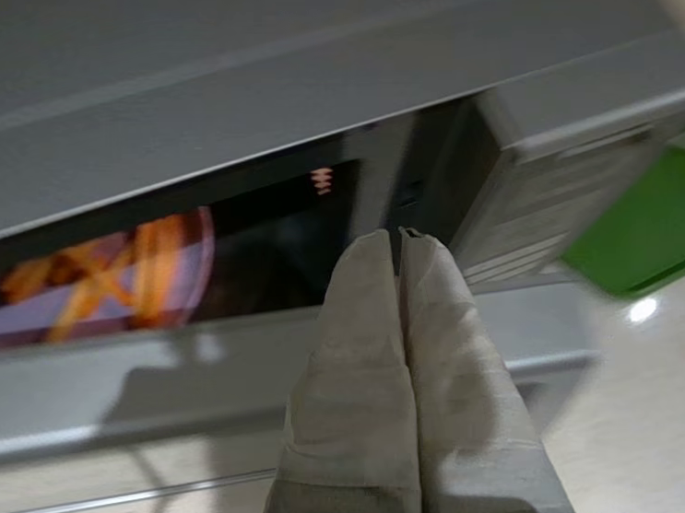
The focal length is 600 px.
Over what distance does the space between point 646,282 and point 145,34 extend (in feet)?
1.48

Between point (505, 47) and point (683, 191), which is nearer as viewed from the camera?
point (505, 47)

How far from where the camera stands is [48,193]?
196 millimetres

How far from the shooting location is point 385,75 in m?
0.22

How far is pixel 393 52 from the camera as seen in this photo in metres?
0.23

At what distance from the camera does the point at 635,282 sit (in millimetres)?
512

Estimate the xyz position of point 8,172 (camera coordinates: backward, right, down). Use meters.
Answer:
(-0.199, -0.113, -0.028)

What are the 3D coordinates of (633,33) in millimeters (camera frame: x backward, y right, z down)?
(-236, 114, -87)

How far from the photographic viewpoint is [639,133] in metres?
0.24

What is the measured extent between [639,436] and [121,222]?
43.8cm

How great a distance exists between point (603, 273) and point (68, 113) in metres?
0.45

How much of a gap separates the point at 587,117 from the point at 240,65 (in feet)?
0.42

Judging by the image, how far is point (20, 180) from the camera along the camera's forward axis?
19.8 cm

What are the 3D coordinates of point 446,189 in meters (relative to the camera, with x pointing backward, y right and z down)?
(-0.261, 0.045, -0.029)

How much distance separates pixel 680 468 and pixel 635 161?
1.029 feet

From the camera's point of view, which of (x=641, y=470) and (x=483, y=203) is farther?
(x=641, y=470)

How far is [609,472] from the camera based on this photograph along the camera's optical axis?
1.493 feet

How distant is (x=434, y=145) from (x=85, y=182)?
0.435ft

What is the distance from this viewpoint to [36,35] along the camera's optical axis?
0.23 m

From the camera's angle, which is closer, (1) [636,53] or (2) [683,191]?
(1) [636,53]

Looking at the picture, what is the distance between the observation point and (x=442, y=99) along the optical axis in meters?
0.22
